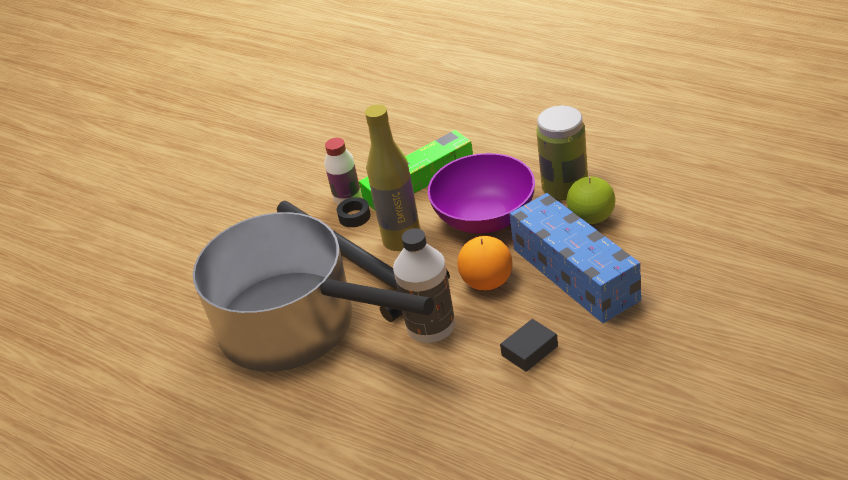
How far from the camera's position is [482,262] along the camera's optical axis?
1539 mm

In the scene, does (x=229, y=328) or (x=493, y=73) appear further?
(x=493, y=73)

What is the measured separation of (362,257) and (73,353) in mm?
431

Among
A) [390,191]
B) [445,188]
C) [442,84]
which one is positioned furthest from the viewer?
[442,84]

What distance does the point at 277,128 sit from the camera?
6.452 ft

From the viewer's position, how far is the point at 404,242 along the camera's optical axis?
1440mm

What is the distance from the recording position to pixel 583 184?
1631 mm

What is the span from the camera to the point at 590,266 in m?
1.490

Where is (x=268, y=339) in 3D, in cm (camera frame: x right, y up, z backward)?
(-20.3, -13.0, -148.3)

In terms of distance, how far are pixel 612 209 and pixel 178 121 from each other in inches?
32.63

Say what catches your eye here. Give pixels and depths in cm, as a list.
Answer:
- bottle (389, 181): 159.1 cm

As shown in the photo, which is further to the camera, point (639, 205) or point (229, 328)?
point (639, 205)

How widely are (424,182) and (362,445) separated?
0.509 metres

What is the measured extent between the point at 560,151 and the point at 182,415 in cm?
64.6

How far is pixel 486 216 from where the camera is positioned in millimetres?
1701

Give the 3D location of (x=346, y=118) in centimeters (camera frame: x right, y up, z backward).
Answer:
(-13.4, 21.0, -196.0)

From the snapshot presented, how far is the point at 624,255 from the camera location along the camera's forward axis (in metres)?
1.496

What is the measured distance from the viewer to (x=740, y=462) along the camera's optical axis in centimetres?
130.9
